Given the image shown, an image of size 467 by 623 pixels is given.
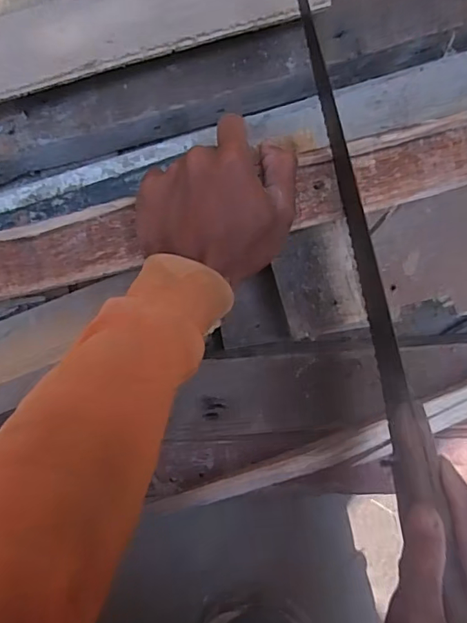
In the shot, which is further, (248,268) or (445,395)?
(445,395)

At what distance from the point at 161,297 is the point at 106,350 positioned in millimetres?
54

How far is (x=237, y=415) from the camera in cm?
41.0

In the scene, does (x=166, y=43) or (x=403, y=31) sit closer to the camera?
(x=166, y=43)

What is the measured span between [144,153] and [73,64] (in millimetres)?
100

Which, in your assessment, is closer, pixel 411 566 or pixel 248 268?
pixel 411 566

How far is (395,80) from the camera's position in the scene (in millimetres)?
432

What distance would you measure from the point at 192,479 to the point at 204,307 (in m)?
0.193

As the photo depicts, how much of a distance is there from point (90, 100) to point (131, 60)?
0.186ft

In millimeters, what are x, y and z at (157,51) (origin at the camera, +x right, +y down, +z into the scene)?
(-57, -191, 376)

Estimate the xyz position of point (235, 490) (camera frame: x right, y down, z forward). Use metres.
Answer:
(0.000, 0.142, 0.404)

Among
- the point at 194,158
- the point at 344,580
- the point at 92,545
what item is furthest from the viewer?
the point at 344,580

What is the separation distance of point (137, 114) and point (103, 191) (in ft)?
0.229

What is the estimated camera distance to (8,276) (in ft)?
1.219

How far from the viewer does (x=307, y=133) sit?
0.401 meters

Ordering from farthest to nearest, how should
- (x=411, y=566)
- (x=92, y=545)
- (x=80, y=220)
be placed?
1. (x=80, y=220)
2. (x=411, y=566)
3. (x=92, y=545)

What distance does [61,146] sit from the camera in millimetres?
411

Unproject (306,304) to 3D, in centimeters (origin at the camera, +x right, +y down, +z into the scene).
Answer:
(5.5, -0.5, 40.1)

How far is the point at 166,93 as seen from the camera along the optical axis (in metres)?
0.414

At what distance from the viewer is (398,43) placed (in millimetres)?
426

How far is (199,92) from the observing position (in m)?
0.416

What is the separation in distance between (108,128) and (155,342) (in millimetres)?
219

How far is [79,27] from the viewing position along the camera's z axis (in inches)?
15.19
